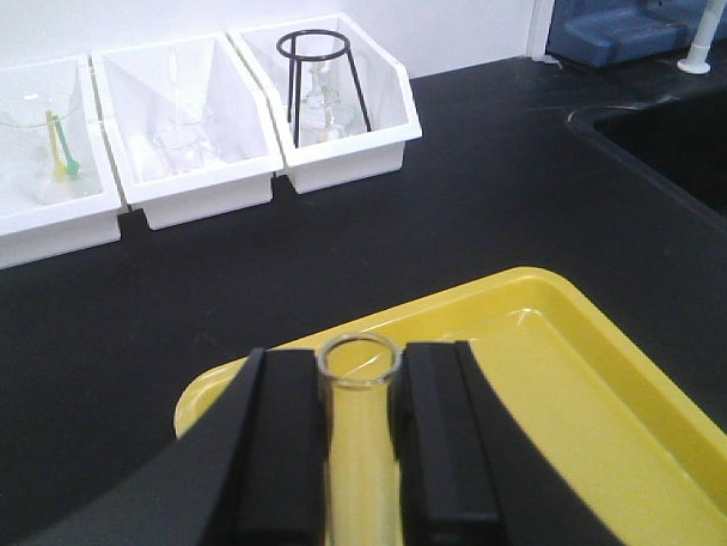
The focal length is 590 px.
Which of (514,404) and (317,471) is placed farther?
(514,404)

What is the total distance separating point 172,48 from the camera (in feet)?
2.268

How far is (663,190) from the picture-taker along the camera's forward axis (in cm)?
65.1

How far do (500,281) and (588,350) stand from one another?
0.087 metres

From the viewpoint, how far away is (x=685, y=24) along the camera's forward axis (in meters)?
0.878

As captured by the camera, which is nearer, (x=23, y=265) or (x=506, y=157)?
(x=23, y=265)

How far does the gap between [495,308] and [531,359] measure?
52 millimetres

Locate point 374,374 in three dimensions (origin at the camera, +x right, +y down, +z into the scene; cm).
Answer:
(0.2, 1.9, 11.3)

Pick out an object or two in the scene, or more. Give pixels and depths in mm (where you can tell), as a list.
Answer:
- yellow tray (586, 422): 442 mm
- clear test tube (360, 457)

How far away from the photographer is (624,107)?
0.791 meters

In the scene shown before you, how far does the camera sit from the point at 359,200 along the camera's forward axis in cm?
64.6

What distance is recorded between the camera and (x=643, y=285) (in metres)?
0.546

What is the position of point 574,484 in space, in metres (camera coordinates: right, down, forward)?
(0.142, 0.142, 0.408)

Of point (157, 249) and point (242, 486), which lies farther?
point (157, 249)

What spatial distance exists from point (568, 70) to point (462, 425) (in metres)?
0.893

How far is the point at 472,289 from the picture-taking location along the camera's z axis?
19.58 inches

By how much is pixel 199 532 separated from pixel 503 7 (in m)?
0.920

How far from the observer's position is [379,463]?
109 mm
